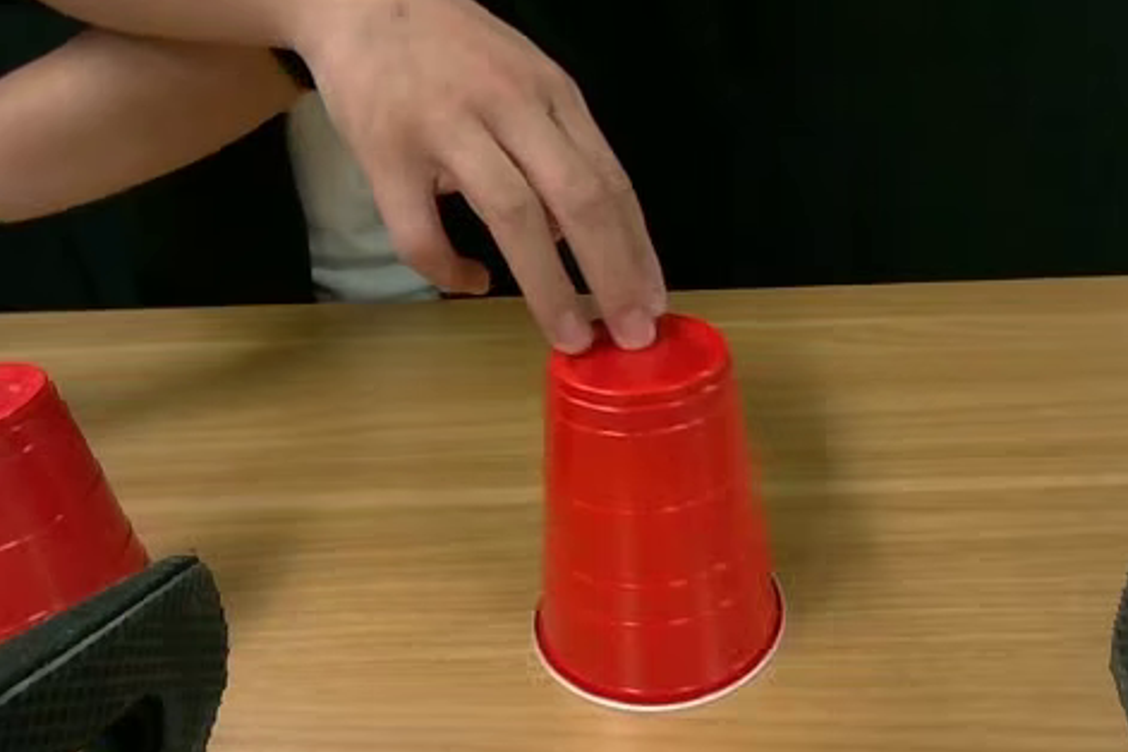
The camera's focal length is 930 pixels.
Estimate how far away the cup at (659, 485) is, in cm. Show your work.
Physical span ~ 13.1 cm
Edge pixels: (659, 324), (659, 707)
Span in the image = 707 - 324 = 383 px
Depth = focal length * physical span / span in the image = 930 * 13.1 / 383 = 31.8 cm
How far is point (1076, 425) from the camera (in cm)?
46.4
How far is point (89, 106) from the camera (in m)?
0.43
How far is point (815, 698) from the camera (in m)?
0.32
